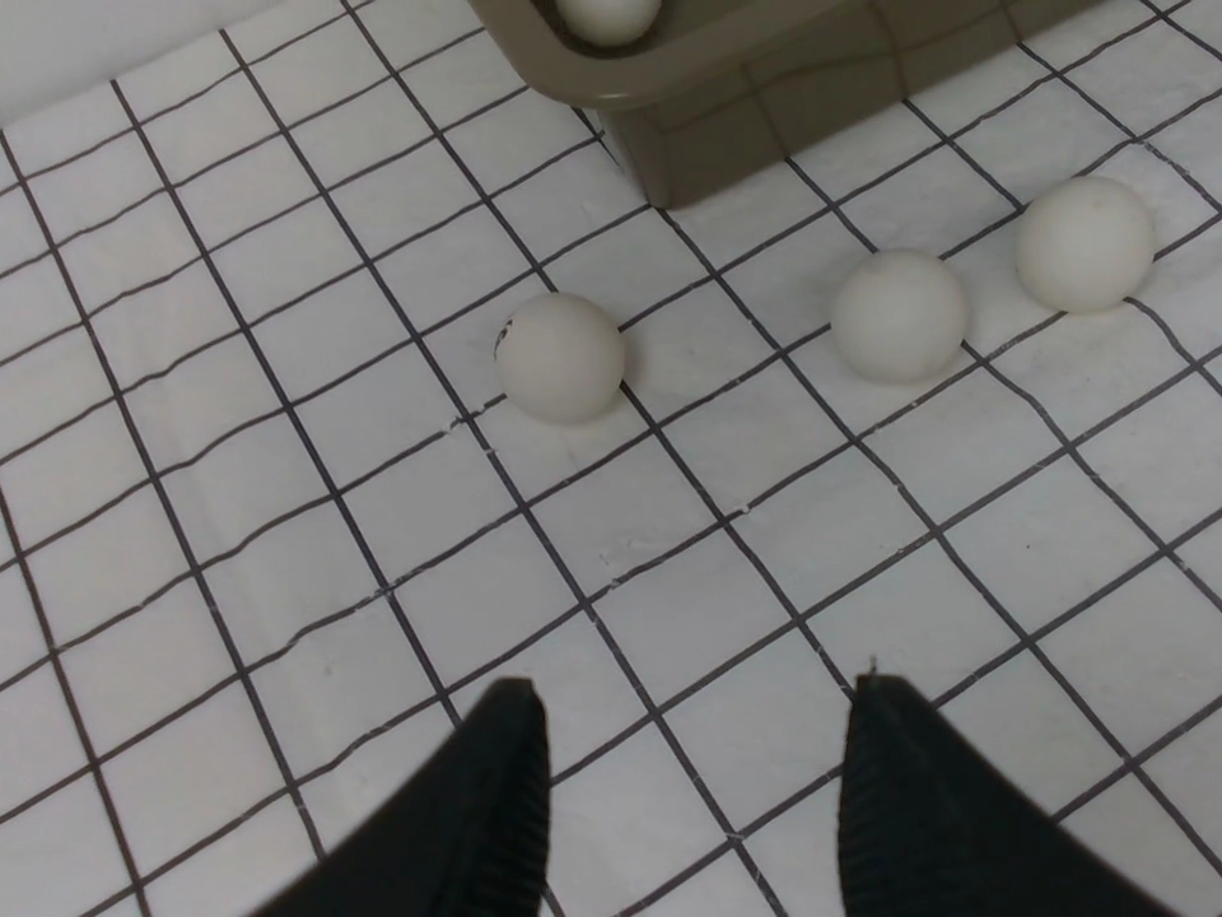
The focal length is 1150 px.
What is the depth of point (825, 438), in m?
0.351
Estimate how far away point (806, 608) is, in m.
0.326
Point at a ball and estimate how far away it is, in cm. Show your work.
Pixel: (558, 348)
Opposite edges: (501, 328), (617, 387)
Size in pixels = √((617 − 501)² + (387 − 328)²) = 130 px
Physical size ≈ 3.9 cm
Distance = focal length × physical size ÷ size in pixels = 1150 × 3.9 ÷ 130 = 34.5 cm
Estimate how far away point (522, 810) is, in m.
0.100
